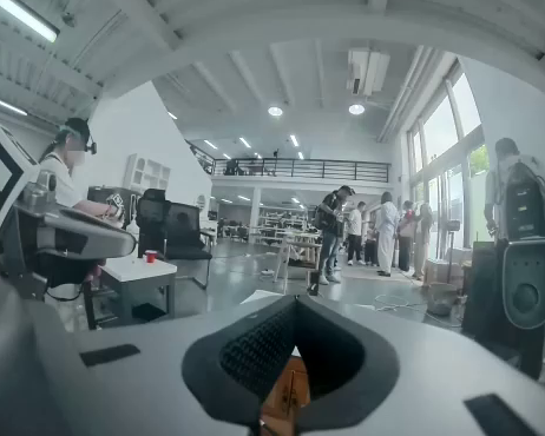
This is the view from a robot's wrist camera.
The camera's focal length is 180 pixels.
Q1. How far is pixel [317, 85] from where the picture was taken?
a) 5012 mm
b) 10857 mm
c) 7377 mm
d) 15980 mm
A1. a

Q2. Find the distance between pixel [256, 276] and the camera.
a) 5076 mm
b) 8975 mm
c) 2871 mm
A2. c

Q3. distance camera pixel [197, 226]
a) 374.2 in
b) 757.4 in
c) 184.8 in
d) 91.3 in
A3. d

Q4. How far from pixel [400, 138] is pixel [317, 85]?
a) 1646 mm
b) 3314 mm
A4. b

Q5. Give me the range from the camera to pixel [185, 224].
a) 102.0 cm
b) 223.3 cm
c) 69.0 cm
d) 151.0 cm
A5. b

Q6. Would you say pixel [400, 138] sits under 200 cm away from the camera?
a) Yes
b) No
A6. b

